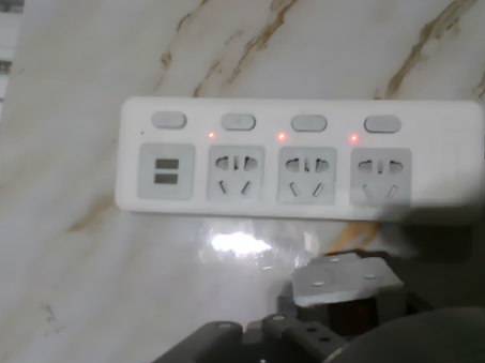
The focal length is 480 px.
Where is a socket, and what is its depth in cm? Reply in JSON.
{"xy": [306, 166], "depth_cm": 28.0}
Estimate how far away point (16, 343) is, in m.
0.322
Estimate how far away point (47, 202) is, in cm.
32.7
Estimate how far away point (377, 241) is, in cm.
30.4
